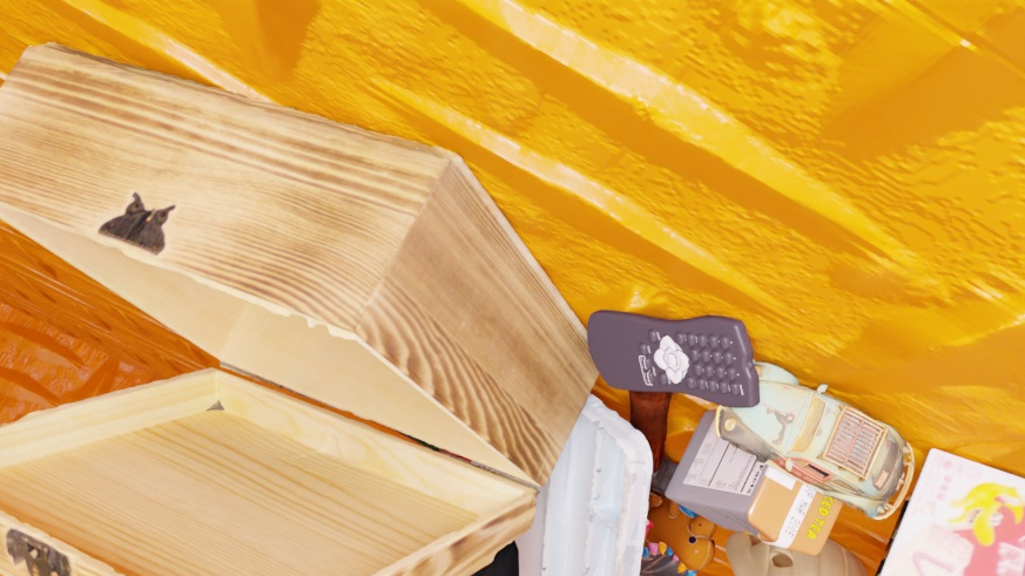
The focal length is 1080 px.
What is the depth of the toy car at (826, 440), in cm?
53.8
